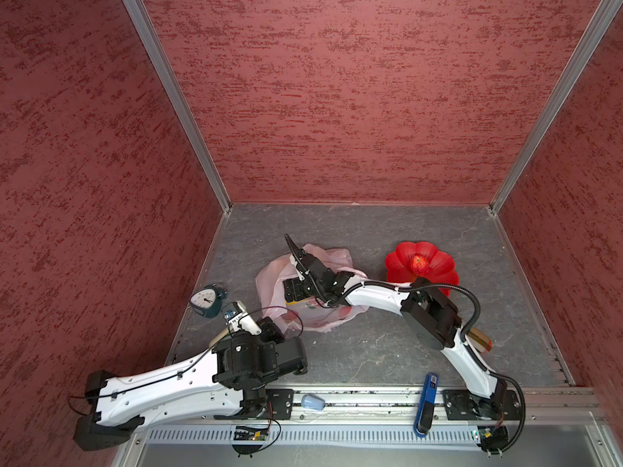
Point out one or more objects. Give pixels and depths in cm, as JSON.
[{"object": "blue black handheld device", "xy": [424, 418], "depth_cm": 69.4}, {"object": "green alarm clock", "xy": [206, 301], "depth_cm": 90.3}, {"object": "front aluminium rail", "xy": [343, 405], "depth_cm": 76.7}]
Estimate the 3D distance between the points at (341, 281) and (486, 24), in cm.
78.0
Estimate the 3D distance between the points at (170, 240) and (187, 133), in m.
0.38
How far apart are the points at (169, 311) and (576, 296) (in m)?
1.25
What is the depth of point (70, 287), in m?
0.57
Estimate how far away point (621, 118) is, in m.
0.70
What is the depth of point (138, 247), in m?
0.75
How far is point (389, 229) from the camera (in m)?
1.16
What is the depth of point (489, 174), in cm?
115.0
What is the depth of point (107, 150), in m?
0.66
